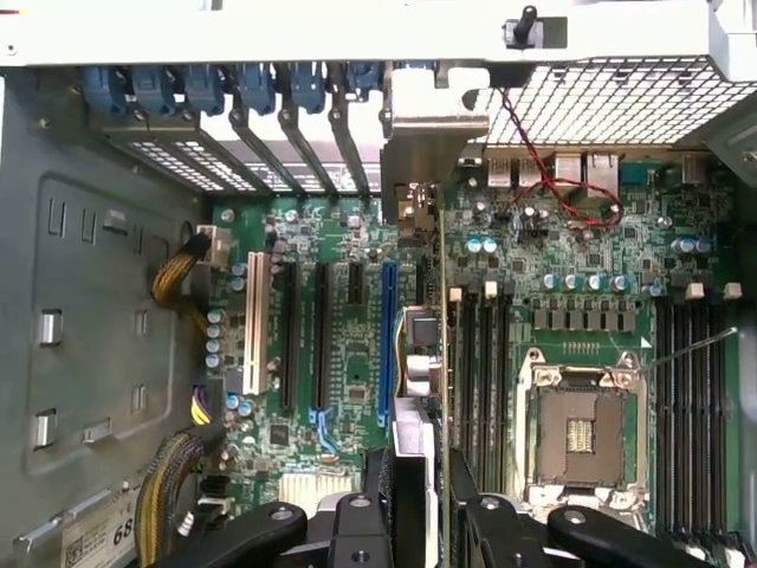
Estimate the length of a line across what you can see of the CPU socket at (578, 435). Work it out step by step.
Physical size ≈ 7.6 cm
Endpoints: (515, 435), (646, 437)
Size in the image = sqrt((646 - 515)^2 + (437 - 435)^2) = 131 px
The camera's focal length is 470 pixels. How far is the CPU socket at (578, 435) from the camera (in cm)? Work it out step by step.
Depth = focal length * physical size / size in the image = 470 * 7.6 / 131 = 27.3 cm
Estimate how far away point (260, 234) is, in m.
0.298
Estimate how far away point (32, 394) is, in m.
0.170
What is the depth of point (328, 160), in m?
0.232
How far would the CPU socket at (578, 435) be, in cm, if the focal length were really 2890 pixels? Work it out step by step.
Depth = focal length * physical size / size in the image = 2890 * 7.6 / 131 = 167.7 cm
